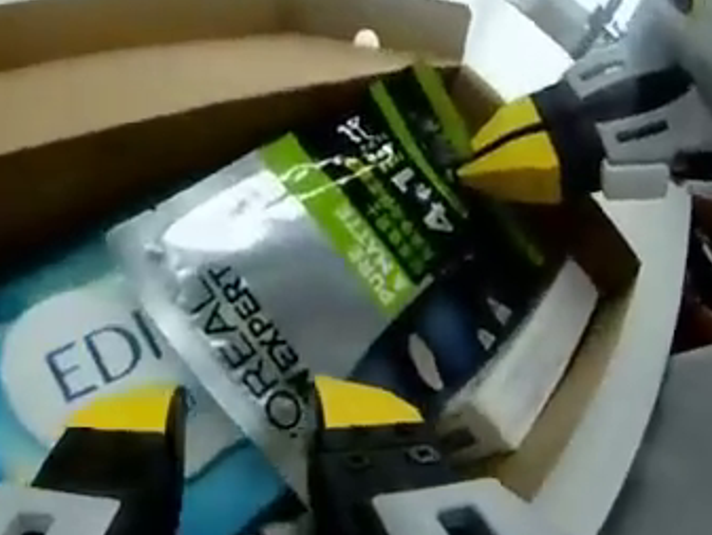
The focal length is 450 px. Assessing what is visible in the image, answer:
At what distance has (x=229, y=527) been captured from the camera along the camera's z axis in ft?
0.41

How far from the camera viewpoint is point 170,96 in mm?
132

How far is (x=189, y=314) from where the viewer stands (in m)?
0.13

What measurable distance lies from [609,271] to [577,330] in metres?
0.05

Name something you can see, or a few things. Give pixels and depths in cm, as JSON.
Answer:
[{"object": "open shoe box", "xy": [62, 117], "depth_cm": 10.9}, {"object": "blue packet", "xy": [53, 364], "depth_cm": 11.2}]

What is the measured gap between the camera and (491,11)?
0.68 metres

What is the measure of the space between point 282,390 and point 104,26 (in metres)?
0.23

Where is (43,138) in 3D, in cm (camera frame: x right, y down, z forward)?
(-8.3, -3.3, 9.5)

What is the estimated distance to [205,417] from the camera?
129 millimetres

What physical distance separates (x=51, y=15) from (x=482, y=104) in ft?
0.82

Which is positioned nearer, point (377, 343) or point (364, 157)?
point (377, 343)

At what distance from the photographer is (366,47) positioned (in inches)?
10.29

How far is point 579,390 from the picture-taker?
0.15 metres

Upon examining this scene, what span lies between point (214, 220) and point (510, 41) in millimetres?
651

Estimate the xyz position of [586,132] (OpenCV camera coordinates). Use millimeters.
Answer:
(101, -50, 166)

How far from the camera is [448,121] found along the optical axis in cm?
19.5

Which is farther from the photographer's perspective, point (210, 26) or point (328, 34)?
point (328, 34)
